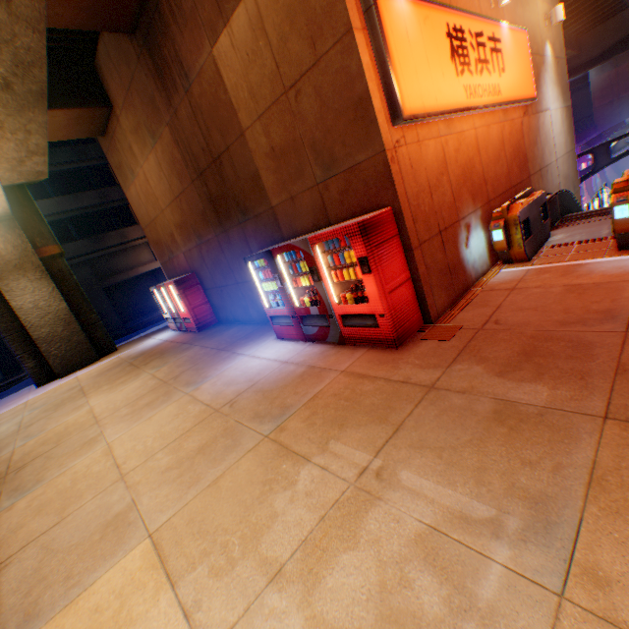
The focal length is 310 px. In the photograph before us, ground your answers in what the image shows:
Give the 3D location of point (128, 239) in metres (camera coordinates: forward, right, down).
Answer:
(23.95, -14.18, -5.73)

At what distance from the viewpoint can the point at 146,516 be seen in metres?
3.39

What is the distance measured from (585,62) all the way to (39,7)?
4267 cm

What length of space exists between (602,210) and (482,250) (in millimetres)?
4050

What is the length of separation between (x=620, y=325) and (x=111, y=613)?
5.63 metres

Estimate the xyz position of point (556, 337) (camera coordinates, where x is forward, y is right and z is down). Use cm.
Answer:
(376, 289, 28)

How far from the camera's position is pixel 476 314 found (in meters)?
5.03

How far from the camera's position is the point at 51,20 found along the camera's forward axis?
6.30m

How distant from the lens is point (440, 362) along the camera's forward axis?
4141mm

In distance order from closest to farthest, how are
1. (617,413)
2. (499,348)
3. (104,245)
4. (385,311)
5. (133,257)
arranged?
(617,413)
(499,348)
(385,311)
(104,245)
(133,257)

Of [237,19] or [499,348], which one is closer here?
[499,348]

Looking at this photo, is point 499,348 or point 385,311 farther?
point 385,311

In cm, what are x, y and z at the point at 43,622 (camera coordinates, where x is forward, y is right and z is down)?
(263, -227, 258)

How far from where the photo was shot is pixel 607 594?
5.32ft

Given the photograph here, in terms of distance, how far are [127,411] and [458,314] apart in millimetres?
6761

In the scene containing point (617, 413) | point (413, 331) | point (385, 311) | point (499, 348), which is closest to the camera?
point (617, 413)

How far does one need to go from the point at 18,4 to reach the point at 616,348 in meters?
9.39

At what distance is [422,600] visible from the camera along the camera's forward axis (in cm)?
187

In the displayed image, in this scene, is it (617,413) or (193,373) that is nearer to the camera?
(617,413)

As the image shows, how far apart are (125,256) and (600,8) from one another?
40.2 m

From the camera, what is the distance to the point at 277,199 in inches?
258

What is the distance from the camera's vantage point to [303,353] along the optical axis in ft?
20.0

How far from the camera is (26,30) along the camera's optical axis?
210 inches
